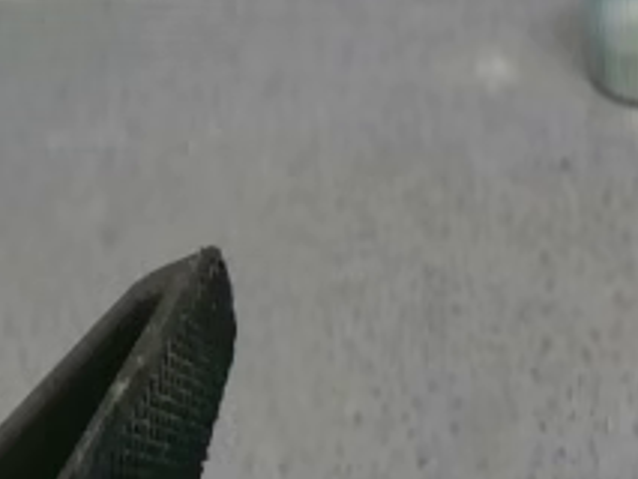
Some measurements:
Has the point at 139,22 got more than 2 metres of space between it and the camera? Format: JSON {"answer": false}
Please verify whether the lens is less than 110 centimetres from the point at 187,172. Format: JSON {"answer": true}
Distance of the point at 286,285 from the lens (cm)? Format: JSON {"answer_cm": 43}
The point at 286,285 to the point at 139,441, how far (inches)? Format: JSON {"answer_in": 13}
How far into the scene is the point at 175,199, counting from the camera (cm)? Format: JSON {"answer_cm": 50}
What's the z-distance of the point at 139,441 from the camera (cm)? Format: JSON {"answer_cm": 10}
